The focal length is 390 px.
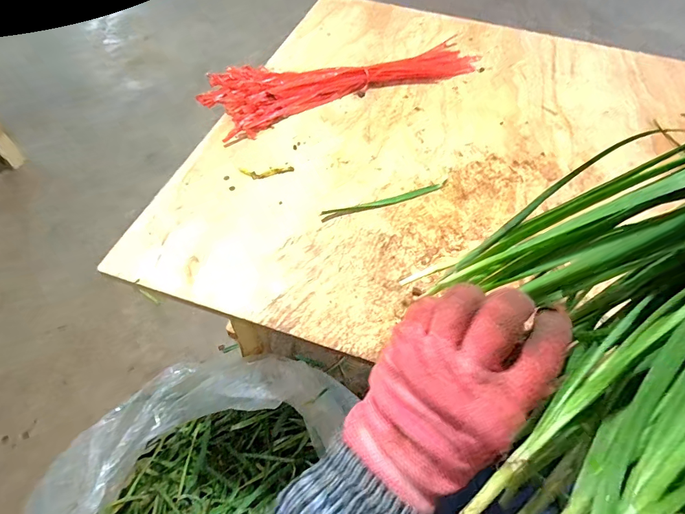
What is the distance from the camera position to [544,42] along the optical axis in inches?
23.88

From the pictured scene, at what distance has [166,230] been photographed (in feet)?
1.21

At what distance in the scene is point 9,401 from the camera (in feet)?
2.40

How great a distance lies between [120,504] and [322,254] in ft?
1.69

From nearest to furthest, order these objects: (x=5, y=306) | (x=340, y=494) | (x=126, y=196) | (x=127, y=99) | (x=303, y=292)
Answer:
(x=340, y=494) → (x=303, y=292) → (x=5, y=306) → (x=126, y=196) → (x=127, y=99)

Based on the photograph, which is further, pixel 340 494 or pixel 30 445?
pixel 30 445

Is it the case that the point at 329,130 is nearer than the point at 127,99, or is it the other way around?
the point at 329,130

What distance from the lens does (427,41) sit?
59.3 centimetres

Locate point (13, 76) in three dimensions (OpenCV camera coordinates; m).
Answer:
(-0.874, -0.479, 1.030)

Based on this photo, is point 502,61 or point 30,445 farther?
point 30,445

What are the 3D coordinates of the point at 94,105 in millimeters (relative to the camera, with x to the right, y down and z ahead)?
(-755, -459, 1179)

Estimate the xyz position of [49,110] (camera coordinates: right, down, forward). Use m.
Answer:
(-0.824, -0.412, 1.091)

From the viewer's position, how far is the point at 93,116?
1169 millimetres

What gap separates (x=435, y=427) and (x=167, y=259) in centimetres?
27.2

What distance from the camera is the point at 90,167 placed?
112.5 cm

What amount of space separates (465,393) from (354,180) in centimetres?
27.8

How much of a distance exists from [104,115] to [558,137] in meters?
1.25

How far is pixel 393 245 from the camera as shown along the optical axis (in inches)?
14.73

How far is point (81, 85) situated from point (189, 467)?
1.14 meters

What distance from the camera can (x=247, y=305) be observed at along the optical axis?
331 mm

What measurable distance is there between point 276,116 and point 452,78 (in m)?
0.26

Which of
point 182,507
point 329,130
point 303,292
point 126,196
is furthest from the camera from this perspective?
point 126,196

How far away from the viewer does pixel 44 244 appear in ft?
3.10
